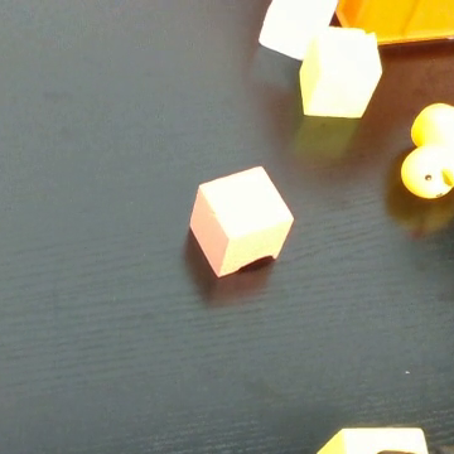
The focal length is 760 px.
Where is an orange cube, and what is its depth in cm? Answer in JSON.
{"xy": [242, 220], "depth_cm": 39.0}
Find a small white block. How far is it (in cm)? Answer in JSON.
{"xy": [293, 22], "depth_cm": 50.2}
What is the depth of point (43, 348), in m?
0.389
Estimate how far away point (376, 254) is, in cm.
43.2
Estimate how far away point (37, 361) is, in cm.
38.5
